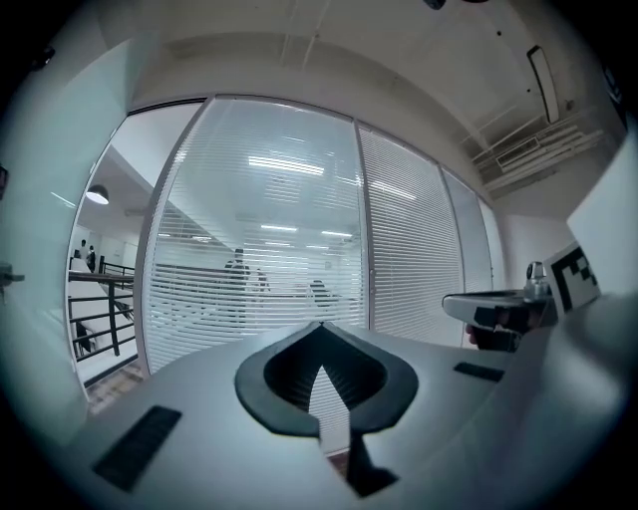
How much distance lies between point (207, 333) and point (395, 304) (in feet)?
2.86

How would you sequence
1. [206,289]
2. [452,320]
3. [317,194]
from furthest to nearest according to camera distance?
[452,320]
[317,194]
[206,289]

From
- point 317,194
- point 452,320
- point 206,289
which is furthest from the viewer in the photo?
point 452,320

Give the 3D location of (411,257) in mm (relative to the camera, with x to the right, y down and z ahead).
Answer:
(541, 27, 805)

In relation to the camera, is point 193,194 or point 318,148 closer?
point 193,194

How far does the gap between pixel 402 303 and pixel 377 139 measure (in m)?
1.08

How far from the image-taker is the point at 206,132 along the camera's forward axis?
52.2 centimetres

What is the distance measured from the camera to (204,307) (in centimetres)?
46.9

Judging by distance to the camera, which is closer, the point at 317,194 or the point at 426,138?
the point at 317,194

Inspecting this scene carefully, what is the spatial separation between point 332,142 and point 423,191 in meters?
0.75

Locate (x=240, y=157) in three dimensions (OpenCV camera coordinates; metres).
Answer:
(-0.356, -0.433, 0.571)

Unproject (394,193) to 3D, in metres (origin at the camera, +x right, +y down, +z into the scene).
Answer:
(0.459, -0.364, 0.832)

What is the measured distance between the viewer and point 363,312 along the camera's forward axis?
66.8cm

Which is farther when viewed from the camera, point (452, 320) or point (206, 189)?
point (452, 320)

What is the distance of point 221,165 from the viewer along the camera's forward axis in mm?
540

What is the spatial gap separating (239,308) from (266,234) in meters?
0.31

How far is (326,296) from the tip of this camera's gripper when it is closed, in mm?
535

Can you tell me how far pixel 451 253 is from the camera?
0.97 metres

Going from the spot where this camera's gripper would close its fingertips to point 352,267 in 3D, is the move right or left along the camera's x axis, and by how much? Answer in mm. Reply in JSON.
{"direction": "right", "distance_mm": 145}

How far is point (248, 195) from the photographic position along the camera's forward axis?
57.1 cm

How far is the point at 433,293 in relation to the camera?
0.84m

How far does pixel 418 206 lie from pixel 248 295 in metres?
1.12

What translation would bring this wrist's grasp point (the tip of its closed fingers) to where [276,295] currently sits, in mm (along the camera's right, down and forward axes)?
(-174, 113, 454)

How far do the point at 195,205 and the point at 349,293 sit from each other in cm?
75.7

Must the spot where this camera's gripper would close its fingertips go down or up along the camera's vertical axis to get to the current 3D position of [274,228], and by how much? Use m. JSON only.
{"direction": "up", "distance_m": 0.153}

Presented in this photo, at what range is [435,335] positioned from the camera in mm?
813

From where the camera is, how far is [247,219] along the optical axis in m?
0.56
